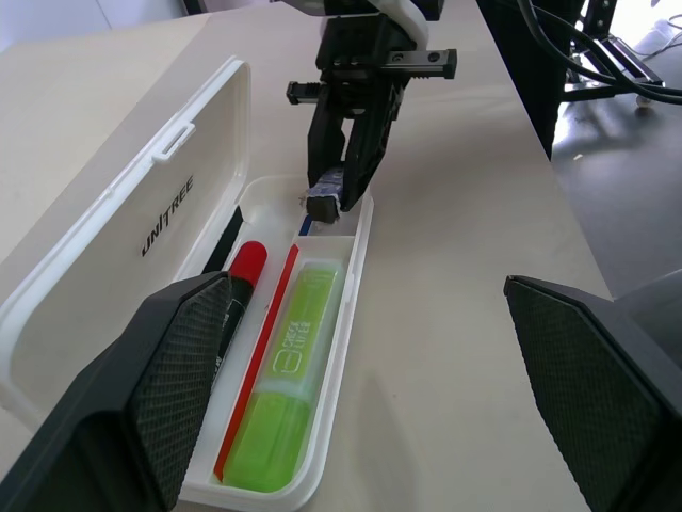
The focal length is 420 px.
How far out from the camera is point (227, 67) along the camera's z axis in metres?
0.21

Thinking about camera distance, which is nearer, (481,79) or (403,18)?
(403,18)

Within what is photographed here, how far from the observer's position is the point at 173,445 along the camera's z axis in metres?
0.07

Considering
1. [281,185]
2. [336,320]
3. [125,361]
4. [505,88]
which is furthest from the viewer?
[505,88]

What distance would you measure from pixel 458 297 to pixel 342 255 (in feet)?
0.22

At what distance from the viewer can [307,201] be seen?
22.6cm

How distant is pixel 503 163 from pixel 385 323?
0.500 feet

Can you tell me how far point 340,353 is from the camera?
186 millimetres

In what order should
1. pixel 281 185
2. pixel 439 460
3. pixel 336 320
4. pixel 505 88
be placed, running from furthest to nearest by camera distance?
1. pixel 505 88
2. pixel 281 185
3. pixel 336 320
4. pixel 439 460

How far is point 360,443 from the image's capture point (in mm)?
168

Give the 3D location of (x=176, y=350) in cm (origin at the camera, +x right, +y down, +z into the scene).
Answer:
(-2.7, 1.5, 7.0)

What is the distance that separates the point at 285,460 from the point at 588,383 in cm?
11.5

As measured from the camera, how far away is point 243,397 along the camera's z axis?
0.18 m

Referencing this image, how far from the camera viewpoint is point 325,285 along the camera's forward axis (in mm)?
213

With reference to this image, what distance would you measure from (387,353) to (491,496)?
2.80 inches

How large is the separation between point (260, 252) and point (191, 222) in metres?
0.04

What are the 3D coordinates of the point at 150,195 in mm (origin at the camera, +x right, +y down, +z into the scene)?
(-75, -25, 165)

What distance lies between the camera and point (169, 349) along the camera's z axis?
0.221ft

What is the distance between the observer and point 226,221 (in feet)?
0.84

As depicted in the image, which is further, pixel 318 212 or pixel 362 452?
pixel 318 212

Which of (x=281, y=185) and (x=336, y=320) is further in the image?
(x=281, y=185)

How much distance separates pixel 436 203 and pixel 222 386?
164 mm

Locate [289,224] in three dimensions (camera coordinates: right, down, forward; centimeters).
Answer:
(-3.3, -2.1, 26.9)
